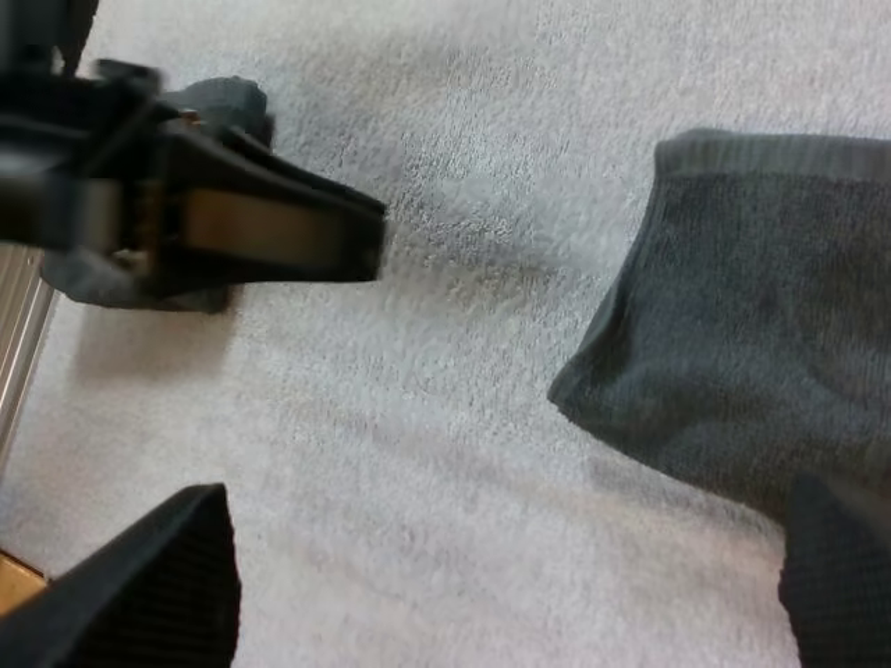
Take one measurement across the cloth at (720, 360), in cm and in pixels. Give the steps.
True size ≈ 15.5 cm
Edge pixels: (720, 132), (720, 493)
Size in pixels = 493 - 132 = 361 px
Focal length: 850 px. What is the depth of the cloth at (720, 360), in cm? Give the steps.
Depth = focal length * true size / size in pixels = 850 * 15.5 / 361 = 36.5 cm
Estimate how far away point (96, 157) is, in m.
0.266
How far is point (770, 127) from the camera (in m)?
0.372
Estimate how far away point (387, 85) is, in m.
0.497
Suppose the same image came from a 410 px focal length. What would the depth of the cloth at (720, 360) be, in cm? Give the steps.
Depth = focal length * true size / size in pixels = 410 * 15.5 / 361 = 17.6 cm
